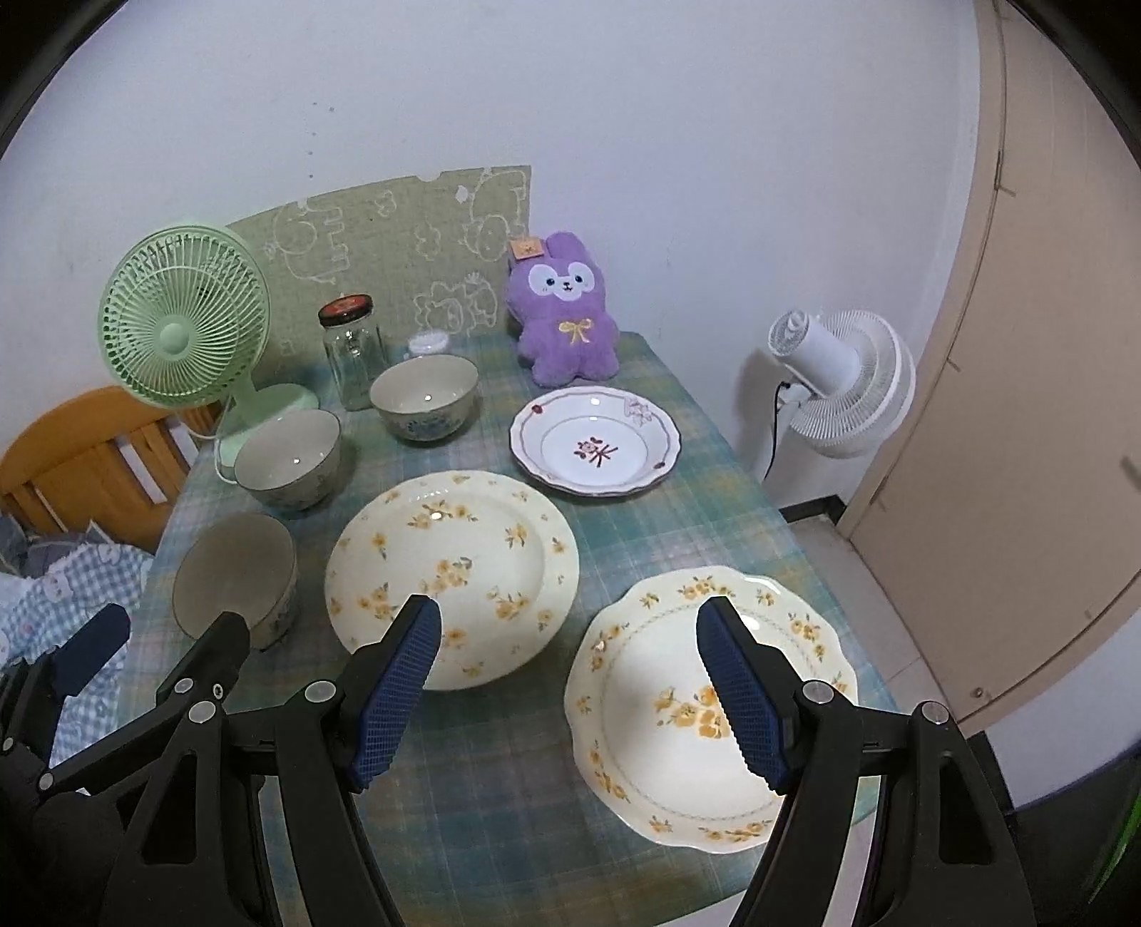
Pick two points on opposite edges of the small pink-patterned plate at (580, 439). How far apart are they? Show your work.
Actual size ≈ 17.3 cm
Edge pixels: (510, 441), (679, 441)
Apparent size = 679 − 510 = 169 px
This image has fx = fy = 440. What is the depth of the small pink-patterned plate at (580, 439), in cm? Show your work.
Distance from the camera = focal length × actual size / apparent size = 440 × 17.3 / 169 = 45.0 cm
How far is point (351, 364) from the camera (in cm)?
46.9
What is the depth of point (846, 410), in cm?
62.8
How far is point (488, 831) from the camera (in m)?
0.216
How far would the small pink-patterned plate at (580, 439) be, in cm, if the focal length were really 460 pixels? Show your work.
Distance from the camera = focal length × actual size / apparent size = 460 × 17.3 / 169 = 47.1 cm
